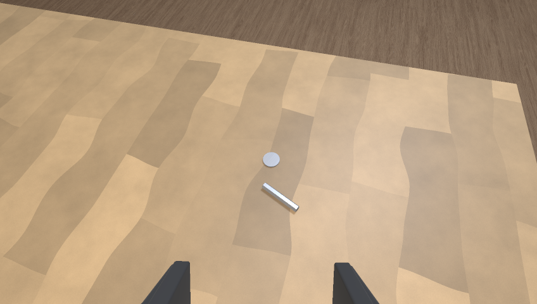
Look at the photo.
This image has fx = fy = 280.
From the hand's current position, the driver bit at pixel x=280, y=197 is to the right.
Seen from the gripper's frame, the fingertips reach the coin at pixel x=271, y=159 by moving 0.01m right, 0.02m up and 0.23m forward.
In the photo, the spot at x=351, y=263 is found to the right of the gripper.
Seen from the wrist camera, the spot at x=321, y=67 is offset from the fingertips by 0.09m right.
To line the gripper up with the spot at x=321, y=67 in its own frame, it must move 0.15m up.
